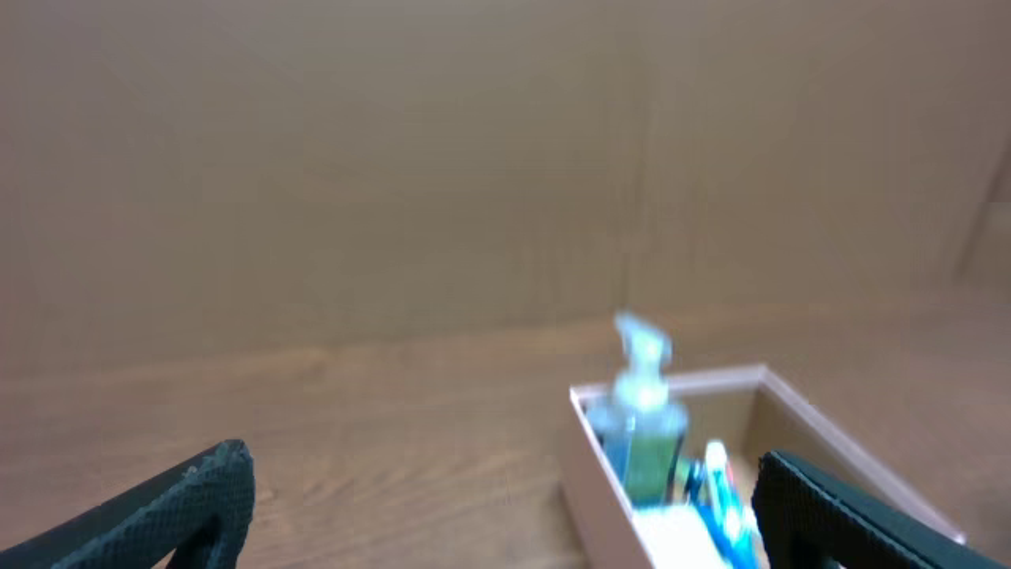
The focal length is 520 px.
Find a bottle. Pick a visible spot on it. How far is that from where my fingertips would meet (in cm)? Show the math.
Where the fingertips would meet: at (502, 467), depth ≈ 9.5 cm
Bottle: at (637, 419), depth ≈ 38.5 cm
Forward = object depth - fingertip depth = 38.5 - 9.5 = 29.0 cm
Right of the fingertips ≈ 9.8 cm
Down from the fingertips ≈ 6.7 cm
Straight-line distance = √(forward² + right² + down²) = √(29.0² + 9.8² + 6.7²) = 31.3 cm
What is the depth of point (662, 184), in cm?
71.3
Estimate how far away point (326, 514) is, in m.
0.433
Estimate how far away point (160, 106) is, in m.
0.526
